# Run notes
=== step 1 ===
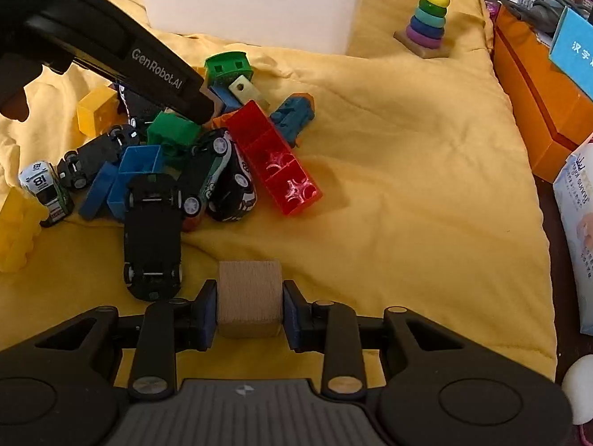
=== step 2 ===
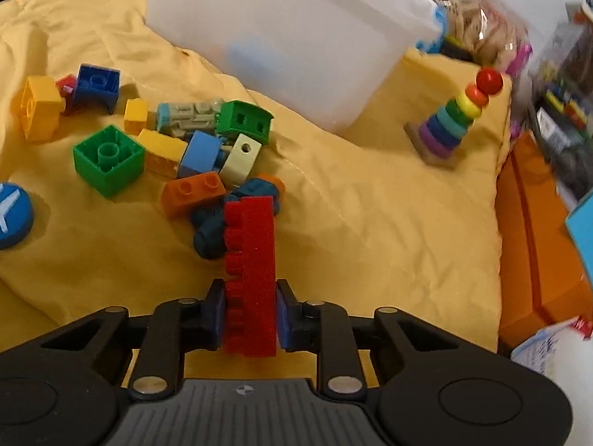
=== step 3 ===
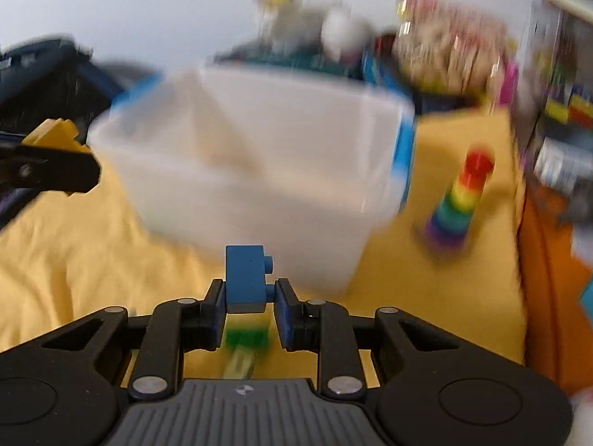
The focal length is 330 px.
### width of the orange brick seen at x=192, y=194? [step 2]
1.7 cm.

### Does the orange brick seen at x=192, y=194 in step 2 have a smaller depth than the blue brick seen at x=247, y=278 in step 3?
No.

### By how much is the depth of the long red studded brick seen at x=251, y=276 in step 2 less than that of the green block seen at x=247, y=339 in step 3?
12.5 cm.

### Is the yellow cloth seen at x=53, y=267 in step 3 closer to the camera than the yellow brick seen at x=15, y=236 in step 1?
No.

